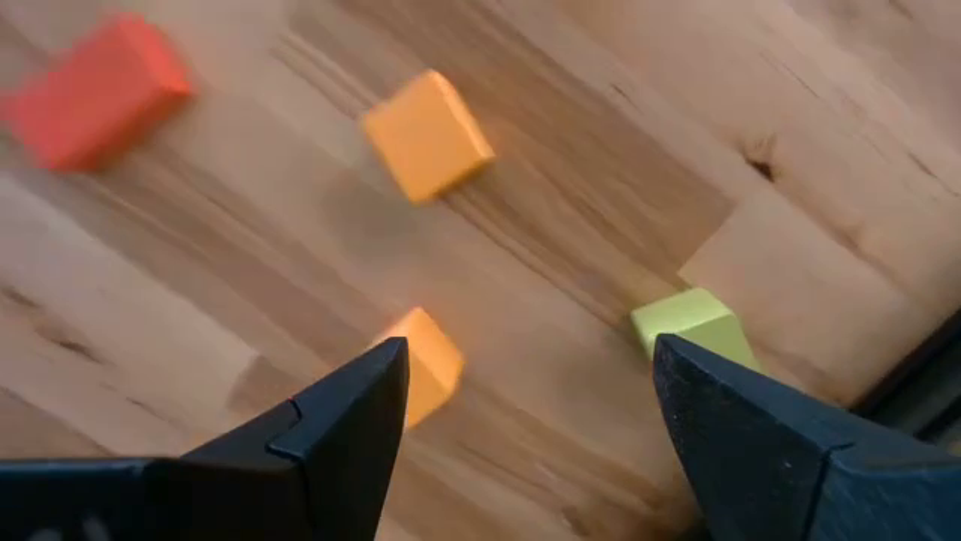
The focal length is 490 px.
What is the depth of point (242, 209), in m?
0.192
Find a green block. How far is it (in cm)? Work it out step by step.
Location: (694, 326)
Opposite edges: (632, 319), (742, 331)
Apparent size = sqrt((742 - 632)**2 + (331 - 319)**2) = 111 px
Real size ~ 3.8 cm
Depth = focal length * real size / apparent size = 490 * 3.8 / 111 = 16.8 cm
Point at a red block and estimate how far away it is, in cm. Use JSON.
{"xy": [92, 92], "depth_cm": 17.1}
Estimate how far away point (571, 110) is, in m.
0.173
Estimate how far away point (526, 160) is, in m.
0.178
